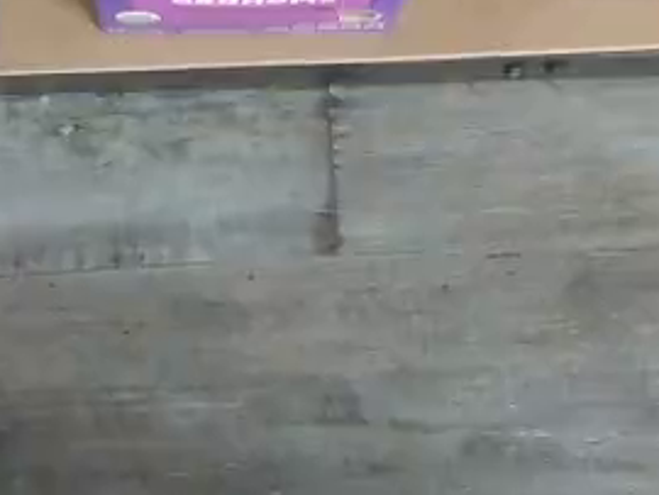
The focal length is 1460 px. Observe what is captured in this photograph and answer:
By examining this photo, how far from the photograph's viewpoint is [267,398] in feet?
2.446

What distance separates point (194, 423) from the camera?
73.9cm

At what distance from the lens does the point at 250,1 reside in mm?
652

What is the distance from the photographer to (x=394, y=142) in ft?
2.543

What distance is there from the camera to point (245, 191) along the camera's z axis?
0.762 metres

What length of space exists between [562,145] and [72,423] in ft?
0.956

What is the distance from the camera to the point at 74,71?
0.698 meters

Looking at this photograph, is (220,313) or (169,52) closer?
(169,52)

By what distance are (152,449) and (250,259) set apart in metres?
0.110

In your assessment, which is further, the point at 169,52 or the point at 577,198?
the point at 577,198

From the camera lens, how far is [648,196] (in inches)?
30.94

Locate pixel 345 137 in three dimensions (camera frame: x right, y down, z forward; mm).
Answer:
(8, -57, 773)

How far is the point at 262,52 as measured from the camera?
706 mm

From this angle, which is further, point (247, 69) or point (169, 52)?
point (247, 69)

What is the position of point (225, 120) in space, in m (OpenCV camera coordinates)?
(-0.054, -0.066, 0.767)

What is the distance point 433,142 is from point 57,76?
0.198 meters

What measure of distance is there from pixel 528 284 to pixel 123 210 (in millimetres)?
212

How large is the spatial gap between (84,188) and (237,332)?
109 millimetres

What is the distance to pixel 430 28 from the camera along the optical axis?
716 millimetres

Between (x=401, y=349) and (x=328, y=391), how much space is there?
43 millimetres

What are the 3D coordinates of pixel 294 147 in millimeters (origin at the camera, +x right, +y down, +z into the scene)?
(-18, -52, 769)
